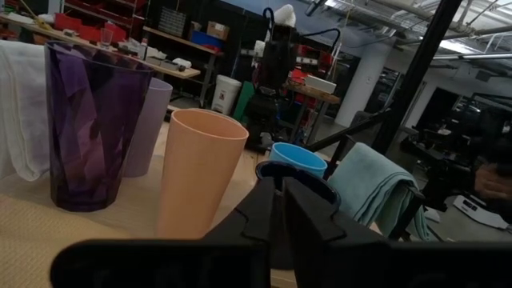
In this wrist-cam shot, is the beige cup @ (206, 137) on the left or the right side of the fingers? Use a full sentence. -> In the photo, the beige cup @ (206, 137) is found to the left of the gripper.
In this wrist-cam shot, is the teal cloth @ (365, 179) on the left or the right side of the fingers? Use a full sentence. -> In the photo, the teal cloth is found to the right of the gripper.
What advance is still needed to bring the fingertips level with the teal cloth? Use a full sentence. -> The approach depth from the fingertips to the teal cloth is about 178 mm.
Would the hand remain short of the beige cup @ (206, 137) following a 97 mm forward move along its axis? -> yes
